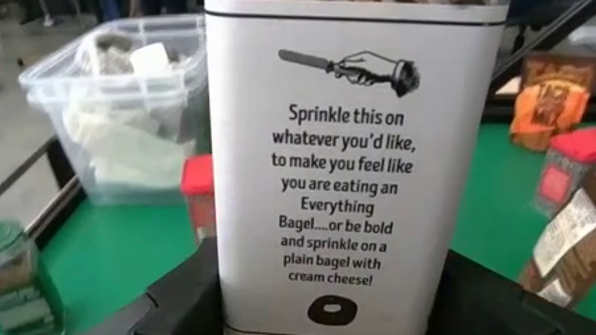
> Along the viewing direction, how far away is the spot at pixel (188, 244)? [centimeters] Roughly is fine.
46
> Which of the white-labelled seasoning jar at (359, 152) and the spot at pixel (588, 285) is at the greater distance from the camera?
spot at pixel (588, 285)
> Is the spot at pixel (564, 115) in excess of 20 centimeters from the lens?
Yes
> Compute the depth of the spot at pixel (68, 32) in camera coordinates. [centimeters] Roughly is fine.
478
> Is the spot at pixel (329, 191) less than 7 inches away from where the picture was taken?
Yes
